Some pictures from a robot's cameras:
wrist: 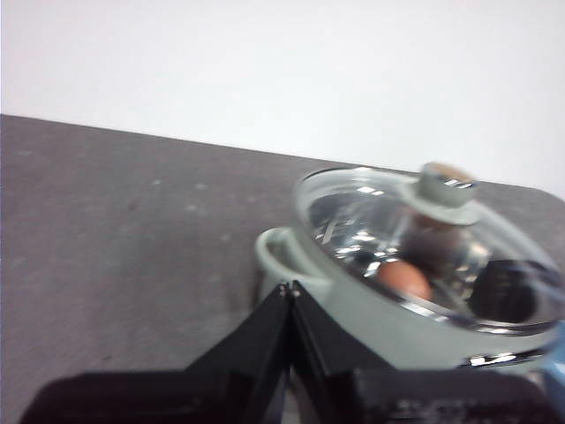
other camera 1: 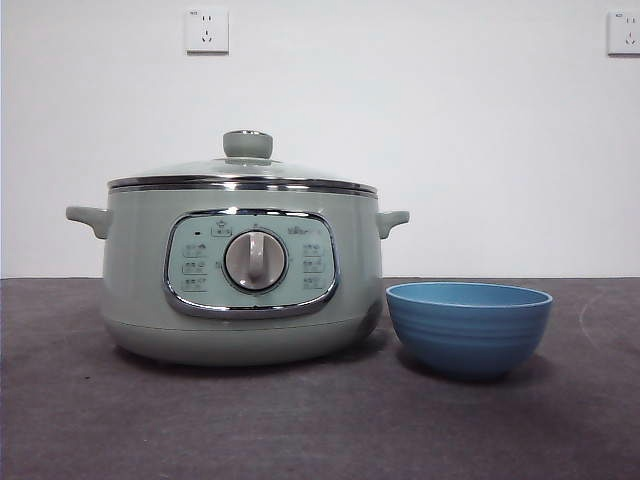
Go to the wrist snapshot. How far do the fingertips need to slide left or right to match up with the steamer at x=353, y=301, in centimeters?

right 4 centimetres

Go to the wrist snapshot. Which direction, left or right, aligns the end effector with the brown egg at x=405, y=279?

right

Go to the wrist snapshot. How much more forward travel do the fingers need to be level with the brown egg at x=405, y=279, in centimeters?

21 centimetres

